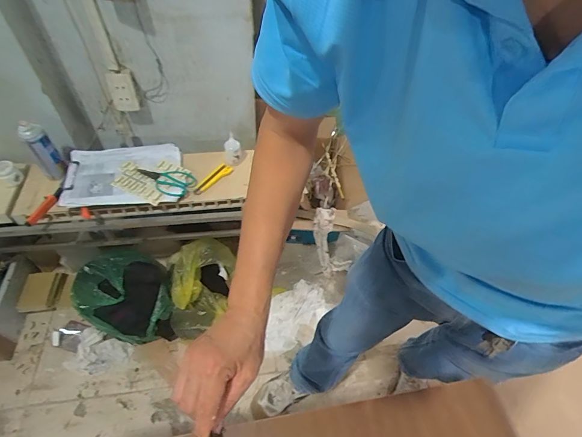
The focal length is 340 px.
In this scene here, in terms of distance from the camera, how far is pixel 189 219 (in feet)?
3.35

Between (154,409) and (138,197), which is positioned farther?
(154,409)

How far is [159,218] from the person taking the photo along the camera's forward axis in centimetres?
100.4

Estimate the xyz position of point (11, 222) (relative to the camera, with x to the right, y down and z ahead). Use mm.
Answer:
(-811, 11, 972)

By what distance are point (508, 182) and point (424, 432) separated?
300 millimetres

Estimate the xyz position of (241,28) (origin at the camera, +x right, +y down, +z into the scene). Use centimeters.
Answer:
(-13.6, -52.8, 93.3)

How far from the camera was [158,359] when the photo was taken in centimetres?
117.6

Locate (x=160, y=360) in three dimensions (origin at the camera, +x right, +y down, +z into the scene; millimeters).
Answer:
(-457, 497, 1177)

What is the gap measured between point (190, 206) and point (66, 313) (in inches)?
28.80

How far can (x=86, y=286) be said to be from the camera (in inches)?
45.17

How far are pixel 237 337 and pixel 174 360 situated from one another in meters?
0.95

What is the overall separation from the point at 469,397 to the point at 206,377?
1.001 ft

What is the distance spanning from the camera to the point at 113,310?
114.1 cm

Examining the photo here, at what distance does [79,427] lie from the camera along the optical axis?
1.05m

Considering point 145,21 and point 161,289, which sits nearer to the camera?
point 145,21

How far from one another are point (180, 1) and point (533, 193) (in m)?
0.96

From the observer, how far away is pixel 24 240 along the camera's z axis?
110.5cm

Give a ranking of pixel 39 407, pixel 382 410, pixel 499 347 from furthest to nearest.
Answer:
pixel 39 407 > pixel 499 347 > pixel 382 410

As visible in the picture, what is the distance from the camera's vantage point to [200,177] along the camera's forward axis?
998mm

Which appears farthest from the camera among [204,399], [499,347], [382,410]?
[499,347]

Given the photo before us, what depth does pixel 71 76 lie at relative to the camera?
1.01 metres

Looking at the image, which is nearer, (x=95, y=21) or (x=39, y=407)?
(x=95, y=21)

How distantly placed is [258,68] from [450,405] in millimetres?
441
